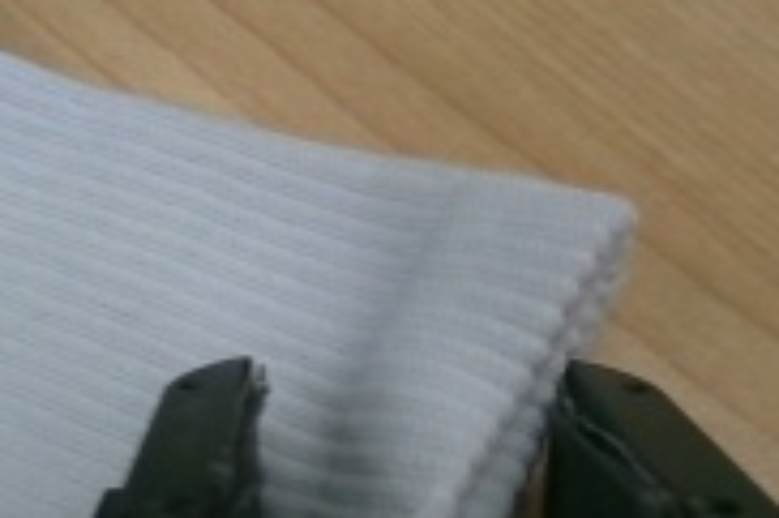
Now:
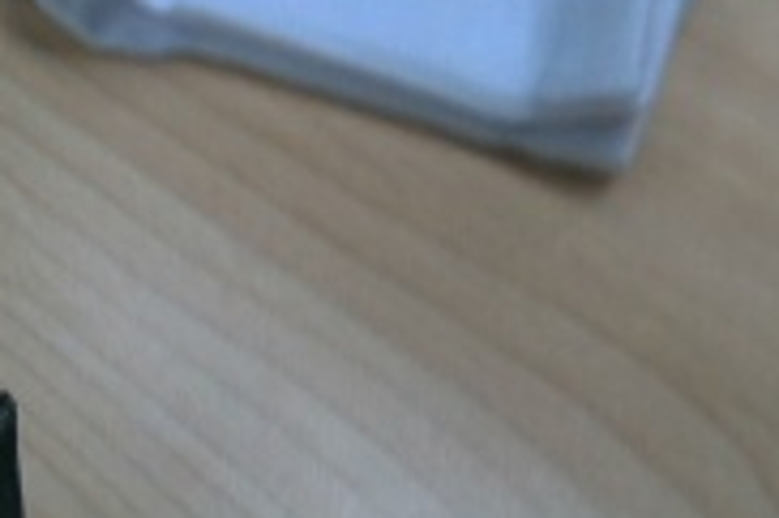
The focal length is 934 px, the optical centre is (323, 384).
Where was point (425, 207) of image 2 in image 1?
out of view
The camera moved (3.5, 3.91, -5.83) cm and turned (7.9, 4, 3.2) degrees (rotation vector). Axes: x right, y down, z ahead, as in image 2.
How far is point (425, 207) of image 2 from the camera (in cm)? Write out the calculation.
In image 1: out of view, so can't triangulate
Estimated depth ≈ 18.1 cm
